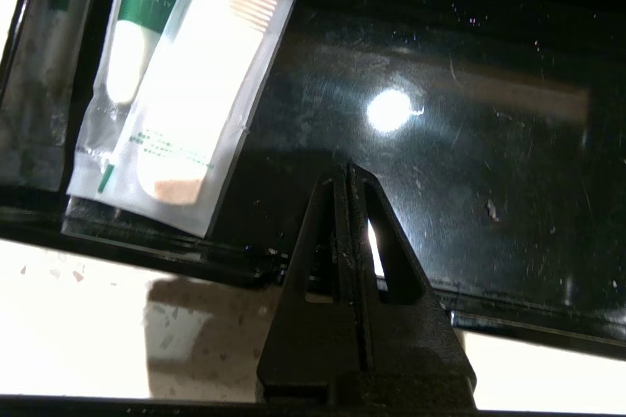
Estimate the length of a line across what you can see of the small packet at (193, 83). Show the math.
Real size ≈ 3.7 cm
Edges: (148, 66), (252, 106)
Size in the image = √((252 - 148)² + (106 - 66)²) = 111 px
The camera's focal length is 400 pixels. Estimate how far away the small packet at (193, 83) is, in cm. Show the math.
Distance from the camera = focal length × real size / size in the image = 400 × 3.7 / 111 = 13.3 cm
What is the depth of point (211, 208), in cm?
14.0
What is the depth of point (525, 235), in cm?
14.1
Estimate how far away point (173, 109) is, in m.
0.14
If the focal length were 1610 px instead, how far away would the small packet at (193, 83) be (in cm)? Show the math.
Distance from the camera = focal length × real size / size in the image = 1610 × 3.7 / 111 = 53.7 cm
